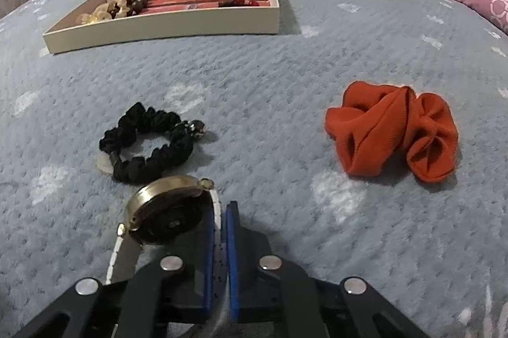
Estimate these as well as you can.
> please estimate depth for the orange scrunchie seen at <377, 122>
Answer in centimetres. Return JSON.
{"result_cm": 13.3}
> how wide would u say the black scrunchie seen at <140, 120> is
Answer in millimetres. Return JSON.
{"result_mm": 62}
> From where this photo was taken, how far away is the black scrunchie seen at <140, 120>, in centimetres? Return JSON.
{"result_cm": 19.3}
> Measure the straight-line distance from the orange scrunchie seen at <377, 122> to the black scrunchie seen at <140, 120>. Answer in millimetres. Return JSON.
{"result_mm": 156}
